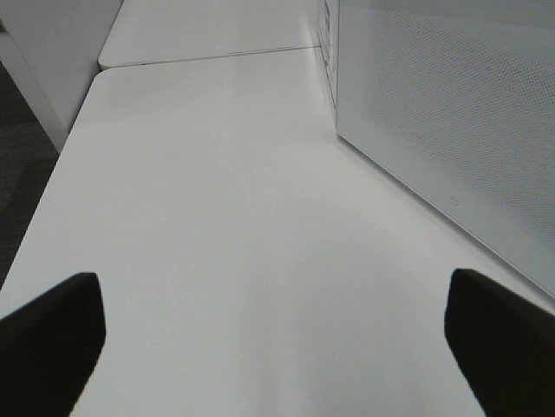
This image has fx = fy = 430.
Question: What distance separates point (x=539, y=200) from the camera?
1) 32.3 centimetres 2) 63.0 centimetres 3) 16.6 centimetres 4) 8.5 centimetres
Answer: 1

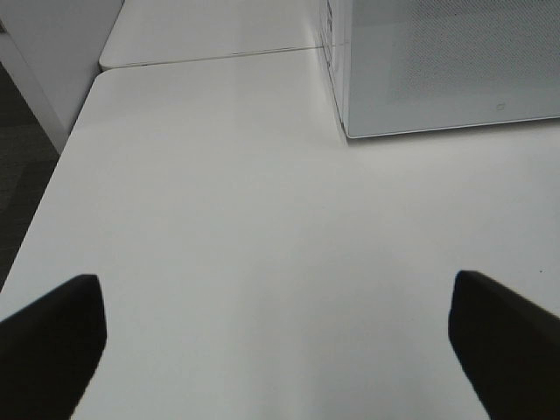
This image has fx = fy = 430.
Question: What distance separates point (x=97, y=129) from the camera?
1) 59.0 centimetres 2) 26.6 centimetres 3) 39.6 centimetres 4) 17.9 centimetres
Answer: 1

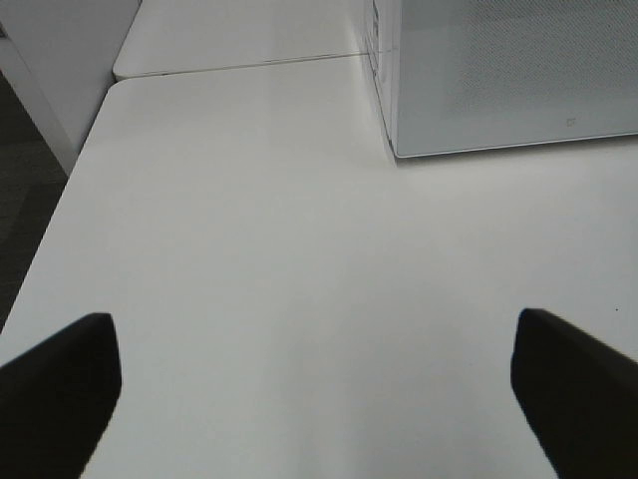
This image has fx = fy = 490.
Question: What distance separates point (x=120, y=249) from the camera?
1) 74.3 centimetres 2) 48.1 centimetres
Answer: 2

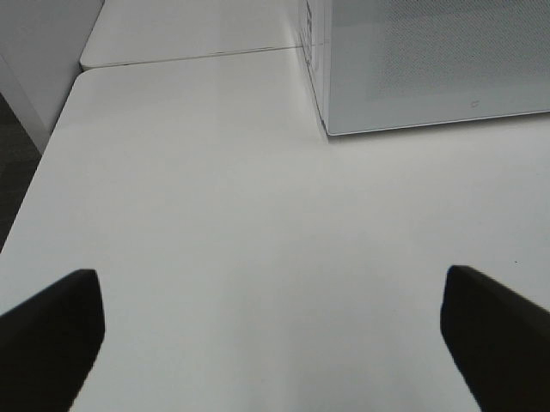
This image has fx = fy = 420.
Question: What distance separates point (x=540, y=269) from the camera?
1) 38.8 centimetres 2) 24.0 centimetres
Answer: 1

